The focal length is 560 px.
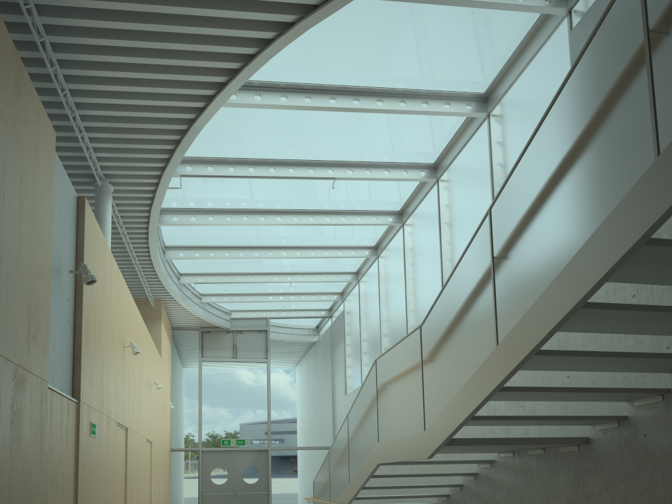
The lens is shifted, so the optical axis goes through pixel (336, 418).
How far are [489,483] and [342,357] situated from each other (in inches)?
351

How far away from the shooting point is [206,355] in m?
16.3

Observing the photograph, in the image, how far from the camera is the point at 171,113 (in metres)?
6.18

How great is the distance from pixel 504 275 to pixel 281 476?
13.2 meters

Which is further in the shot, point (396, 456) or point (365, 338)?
point (365, 338)

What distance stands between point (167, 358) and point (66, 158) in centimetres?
803

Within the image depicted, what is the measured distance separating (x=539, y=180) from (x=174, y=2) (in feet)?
11.9

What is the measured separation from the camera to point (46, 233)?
14.2 feet

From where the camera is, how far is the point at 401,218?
10.6 metres

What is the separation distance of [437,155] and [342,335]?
24.1ft

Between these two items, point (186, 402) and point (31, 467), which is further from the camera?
point (186, 402)

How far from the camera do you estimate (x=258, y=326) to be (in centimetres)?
1671

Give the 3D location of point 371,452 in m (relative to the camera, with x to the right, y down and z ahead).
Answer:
(0.44, 0.41, 6.81)

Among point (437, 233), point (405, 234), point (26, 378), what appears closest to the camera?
point (26, 378)

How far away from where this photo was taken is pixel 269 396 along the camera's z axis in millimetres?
16525

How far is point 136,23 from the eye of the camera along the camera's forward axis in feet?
16.0

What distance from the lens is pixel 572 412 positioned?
547cm

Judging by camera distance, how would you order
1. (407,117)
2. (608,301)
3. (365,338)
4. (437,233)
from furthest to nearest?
(365,338), (437,233), (407,117), (608,301)

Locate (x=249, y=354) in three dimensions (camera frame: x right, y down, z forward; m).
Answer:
(-2.57, -1.91, 16.62)

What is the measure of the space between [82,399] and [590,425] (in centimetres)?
487

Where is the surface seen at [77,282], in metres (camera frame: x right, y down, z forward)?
(-2.54, -1.34, 5.48)

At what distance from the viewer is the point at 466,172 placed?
7.88 metres

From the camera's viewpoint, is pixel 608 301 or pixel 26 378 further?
pixel 608 301
